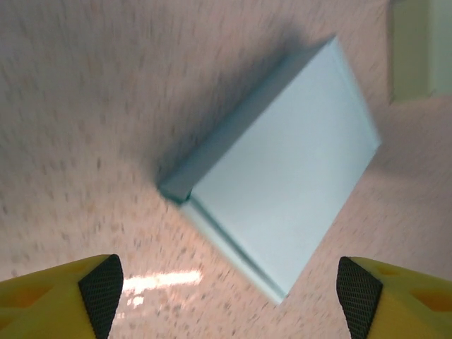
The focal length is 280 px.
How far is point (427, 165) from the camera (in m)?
0.383
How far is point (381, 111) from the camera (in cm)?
30.4
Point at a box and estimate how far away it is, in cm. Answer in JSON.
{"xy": [267, 183], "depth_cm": 16.2}
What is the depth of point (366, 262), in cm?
8.2
